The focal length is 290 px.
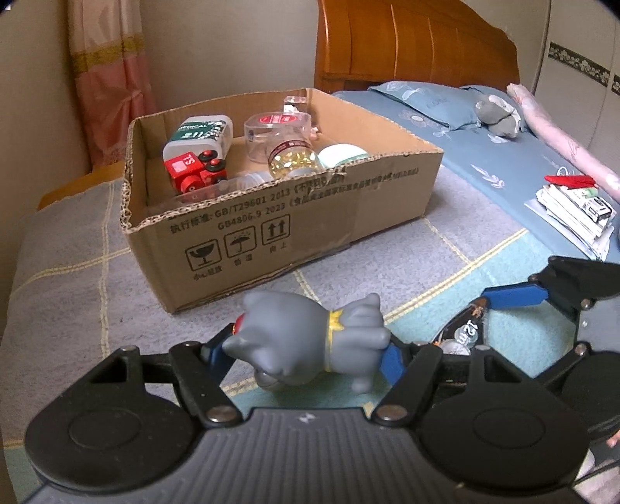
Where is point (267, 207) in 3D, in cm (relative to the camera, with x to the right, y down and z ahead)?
(-2.2, -3.0, 16.5)

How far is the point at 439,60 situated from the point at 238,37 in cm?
99.6

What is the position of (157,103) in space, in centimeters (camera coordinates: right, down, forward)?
(-58.2, -61.1, 90.4)

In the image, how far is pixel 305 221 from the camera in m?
0.189

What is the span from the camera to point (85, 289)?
0.187 meters

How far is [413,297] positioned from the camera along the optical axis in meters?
0.207

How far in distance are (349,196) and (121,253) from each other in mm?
198

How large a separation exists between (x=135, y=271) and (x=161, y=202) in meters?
0.074

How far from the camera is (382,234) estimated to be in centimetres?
25.3

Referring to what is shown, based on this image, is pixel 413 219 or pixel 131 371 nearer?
pixel 131 371

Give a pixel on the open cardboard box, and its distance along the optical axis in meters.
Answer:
(295, 228), 0.189 meters

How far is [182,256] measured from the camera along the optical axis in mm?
154

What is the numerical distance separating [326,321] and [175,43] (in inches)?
46.04

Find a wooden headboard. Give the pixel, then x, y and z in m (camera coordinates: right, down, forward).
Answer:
(410, 51), at (0.486, -0.972, 1.025)

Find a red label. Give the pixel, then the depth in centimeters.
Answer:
(278,119), 29.7 centimeters

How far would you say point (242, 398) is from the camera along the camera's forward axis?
0.149 m

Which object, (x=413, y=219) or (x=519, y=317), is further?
(x=413, y=219)

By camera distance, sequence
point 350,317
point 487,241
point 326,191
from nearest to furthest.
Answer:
1. point 350,317
2. point 326,191
3. point 487,241

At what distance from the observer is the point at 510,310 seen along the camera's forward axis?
199 millimetres

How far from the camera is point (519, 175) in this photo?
651 millimetres

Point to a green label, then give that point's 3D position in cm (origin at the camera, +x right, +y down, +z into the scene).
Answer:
(199,136), at (-10.7, -12.4, 25.8)

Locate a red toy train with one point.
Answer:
(191, 170)

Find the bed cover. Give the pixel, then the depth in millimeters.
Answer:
(69, 278), 190 millimeters
